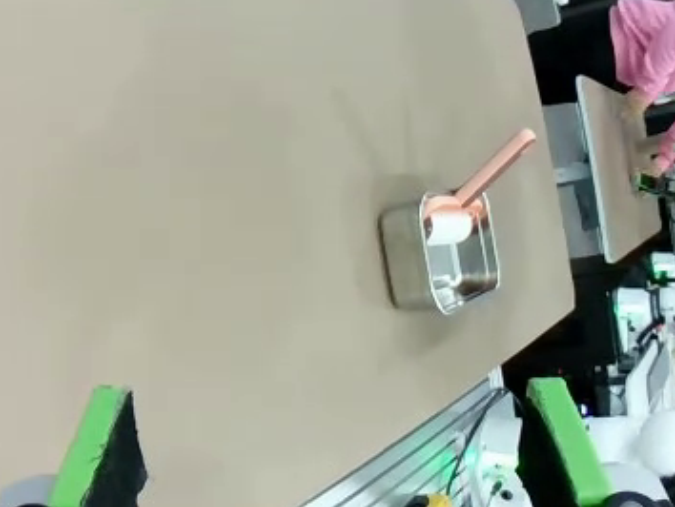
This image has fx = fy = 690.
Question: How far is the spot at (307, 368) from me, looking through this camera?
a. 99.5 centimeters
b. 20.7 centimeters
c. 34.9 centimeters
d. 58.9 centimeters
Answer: d. 58.9 centimeters

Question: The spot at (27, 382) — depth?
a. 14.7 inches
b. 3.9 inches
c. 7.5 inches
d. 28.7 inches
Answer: a. 14.7 inches

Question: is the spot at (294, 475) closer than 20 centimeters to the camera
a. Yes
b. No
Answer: b. No

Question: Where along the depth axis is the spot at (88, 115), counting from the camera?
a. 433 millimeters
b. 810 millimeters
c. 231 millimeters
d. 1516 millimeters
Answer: a. 433 millimeters

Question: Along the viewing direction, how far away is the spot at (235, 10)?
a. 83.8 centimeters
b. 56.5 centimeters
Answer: b. 56.5 centimeters

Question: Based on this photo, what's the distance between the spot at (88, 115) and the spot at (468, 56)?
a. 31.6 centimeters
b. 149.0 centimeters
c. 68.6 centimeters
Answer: c. 68.6 centimeters

